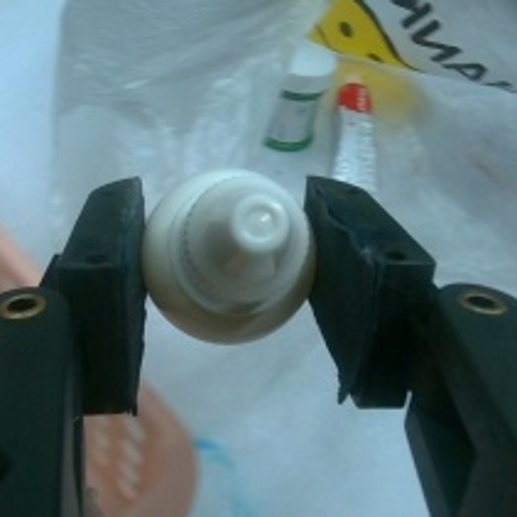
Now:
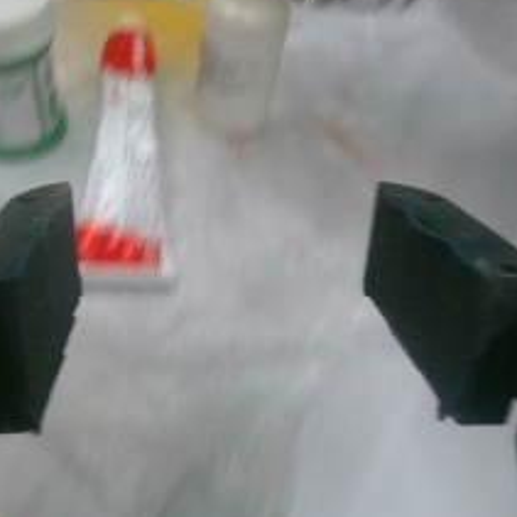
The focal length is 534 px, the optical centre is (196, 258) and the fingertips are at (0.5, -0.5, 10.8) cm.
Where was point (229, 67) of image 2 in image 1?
[415, 115]
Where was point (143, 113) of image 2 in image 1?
[367, 135]
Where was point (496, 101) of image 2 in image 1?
out of view
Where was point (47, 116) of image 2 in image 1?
[308, 129]
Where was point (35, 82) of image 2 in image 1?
[312, 108]
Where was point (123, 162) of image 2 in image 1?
[356, 161]
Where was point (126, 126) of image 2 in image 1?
[357, 141]
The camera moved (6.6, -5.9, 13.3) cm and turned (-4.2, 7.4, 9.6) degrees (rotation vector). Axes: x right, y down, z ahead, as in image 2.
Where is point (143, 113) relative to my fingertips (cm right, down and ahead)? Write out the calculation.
Same point in image 1: (367, 135)
Lens distortion: small
Without the rotation = (367, 135) rotated by (4.2, -7.4, -9.6) degrees = (271, 76)
Shift in x = 271 - 143 = 128 px
Pixels from centre = 271 - 196 = 75 px
Depth = (focal length × move right - pixels from centre × move ahead) / shift = (534 × 6.6 - 75 × 13.3) / 128 = (3524.4 - 997.5) / 128 = 2526.9 / 128 = 19.7 cm
Right of the camera = (x - centre x) × depth / focal length = (143 - 196) × 19.7 / 534 = -2.0 cm
Down from the camera = (y - centre y) × depth / focal length = (113 - 258) × 19.7 / 534 = -5.3 cm
From the fingertips = (right, down, depth) - fingertips = (-2.0, -5.3, 19.7) - (0.5, -0.5, 10.8) = (-2.5, -4.8, 8.9) cm
Between the fingers? no
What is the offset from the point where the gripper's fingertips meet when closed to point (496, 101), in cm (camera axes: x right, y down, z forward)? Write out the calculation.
Same point in image 1: out of view, so can't triangulate
Depth ≈ 24.6 cm
Right of the camera = (x - centre x) × depth / focal length = (496 - 196) × 24.6 / 534 = 13.8 cm
Down from the camera = (y - centre y) × depth / focal length = (101 - 258) × 24.6 / 534 = -7.2 cm
From the fingertips = (right, down, depth) - fingertips = (13.8, -7.2, 24.6) - (0.5, -0.5, 10.8) = (13.3, -6.7, 13.8) cm
Between the fingers? no
